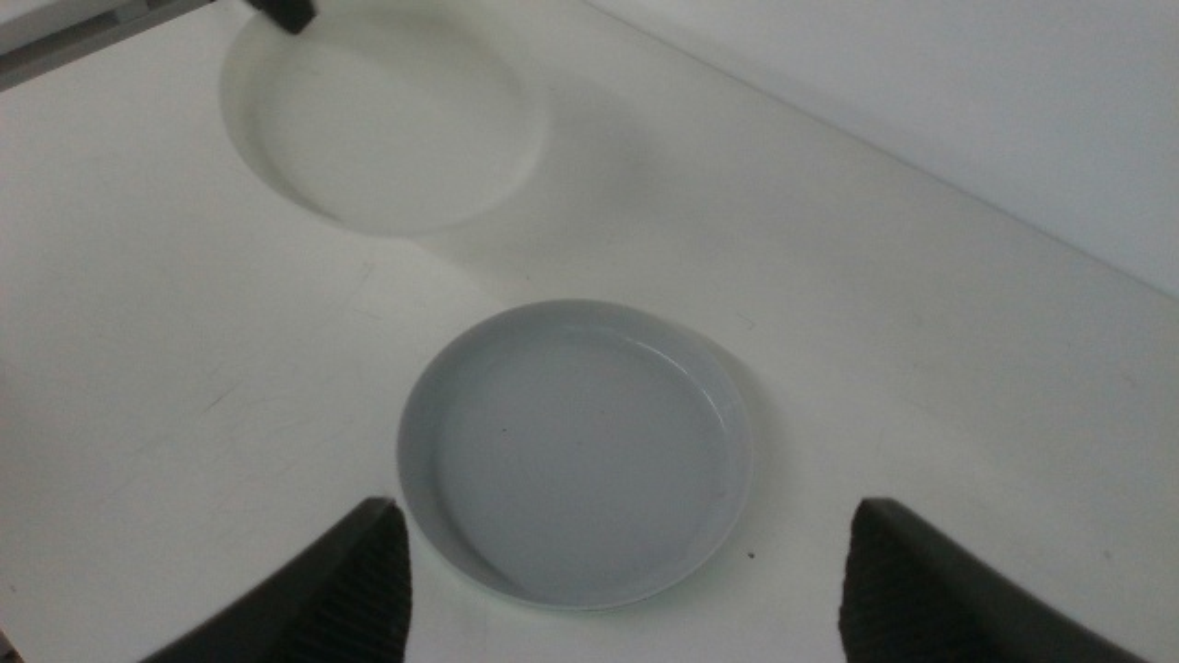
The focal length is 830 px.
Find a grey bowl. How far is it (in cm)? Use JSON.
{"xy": [575, 452], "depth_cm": 44.2}
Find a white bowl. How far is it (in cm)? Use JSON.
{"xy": [389, 118], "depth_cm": 54.2}
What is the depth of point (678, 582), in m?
0.401
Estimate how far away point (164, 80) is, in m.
0.651
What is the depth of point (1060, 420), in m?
0.468
